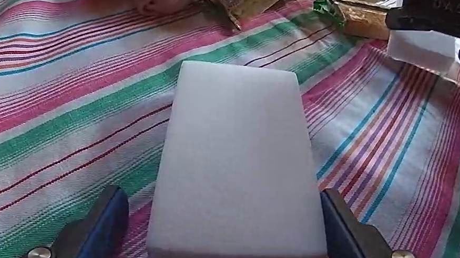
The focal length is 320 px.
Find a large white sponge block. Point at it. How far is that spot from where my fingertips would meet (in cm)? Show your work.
Where the fingertips would meet: at (220, 188), depth ≈ 13.1 cm
Large white sponge block: at (237, 202), depth ≈ 10.5 cm
Ahead = object depth - fingertip depth = 10.5 - 13.1 = -2.6 cm
Right of the fingertips ≈ 0.6 cm
Down from the fingertips ≈ -0.2 cm
Distance = √(ahead² + right² + down²) = √((-2.6)² + 0.6² + (-0.2)²) = 2.7 cm
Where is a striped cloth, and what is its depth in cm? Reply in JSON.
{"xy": [12, 91], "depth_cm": 14.7}
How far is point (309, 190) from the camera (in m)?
0.112
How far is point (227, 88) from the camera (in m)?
0.145
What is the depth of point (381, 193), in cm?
14.1
